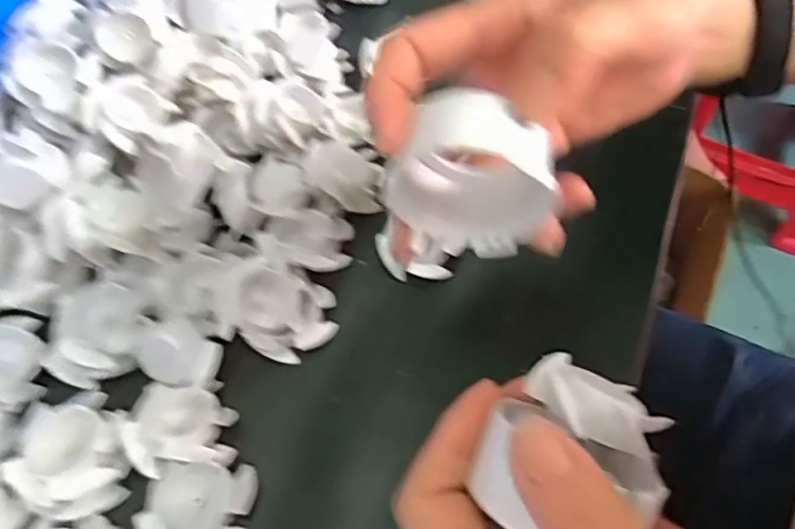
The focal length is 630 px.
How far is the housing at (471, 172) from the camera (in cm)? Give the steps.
Endpoints: (382, 186), (559, 186)
Physical size ≈ 5.8 cm
Size in pixels = 559 − 382 = 177 px
Distance = focal length × physical size / size in pixels = 630 × 5.8 / 177 = 20.6 cm
